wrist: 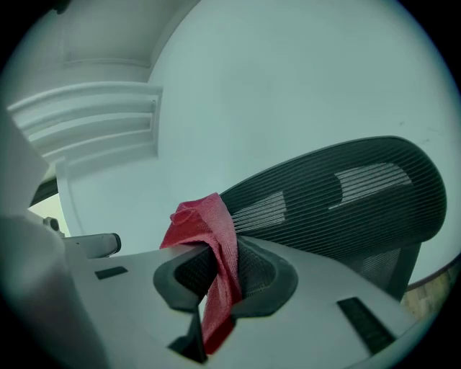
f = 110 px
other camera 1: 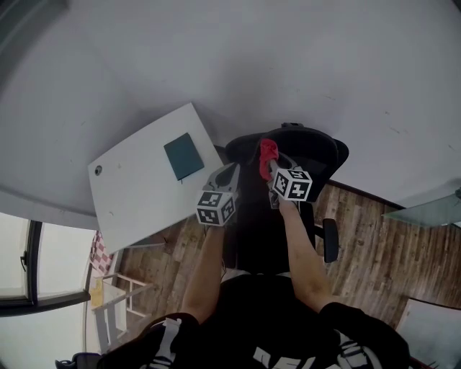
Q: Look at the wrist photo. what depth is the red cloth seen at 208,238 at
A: 85 millimetres
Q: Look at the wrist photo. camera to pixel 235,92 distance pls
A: 393 millimetres
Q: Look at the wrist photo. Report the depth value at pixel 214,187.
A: 636 millimetres
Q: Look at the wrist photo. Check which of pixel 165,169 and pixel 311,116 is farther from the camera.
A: pixel 165,169
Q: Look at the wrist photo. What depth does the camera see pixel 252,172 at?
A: 466 millimetres
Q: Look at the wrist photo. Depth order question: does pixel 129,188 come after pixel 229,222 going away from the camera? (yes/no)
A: yes
